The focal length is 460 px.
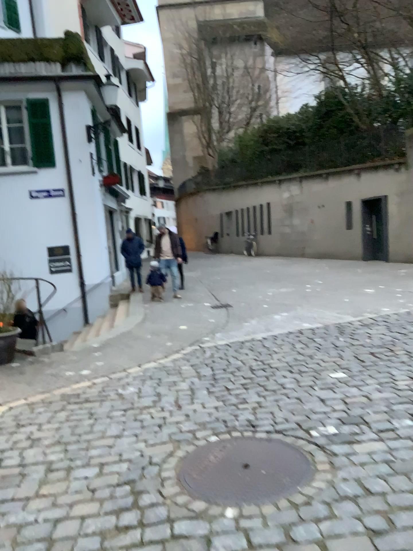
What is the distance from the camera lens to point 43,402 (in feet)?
12.9

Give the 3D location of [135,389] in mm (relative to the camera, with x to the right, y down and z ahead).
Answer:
(-628, 1077, 4082)

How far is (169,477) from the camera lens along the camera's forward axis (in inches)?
95.3

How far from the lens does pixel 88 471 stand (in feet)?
8.55

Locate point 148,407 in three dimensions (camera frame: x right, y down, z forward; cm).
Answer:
(-45, 108, 358)

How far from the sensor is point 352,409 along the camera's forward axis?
318 cm

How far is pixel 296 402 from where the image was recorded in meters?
3.42

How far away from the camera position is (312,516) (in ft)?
6.49

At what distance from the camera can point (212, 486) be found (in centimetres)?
230

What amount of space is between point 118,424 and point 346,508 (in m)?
1.76

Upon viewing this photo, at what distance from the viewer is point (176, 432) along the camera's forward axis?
9.85 ft

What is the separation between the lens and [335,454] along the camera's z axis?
254cm

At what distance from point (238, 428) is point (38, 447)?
52.5 inches

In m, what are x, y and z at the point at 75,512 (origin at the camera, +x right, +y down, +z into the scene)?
(-0.63, 1.18, 2.20)
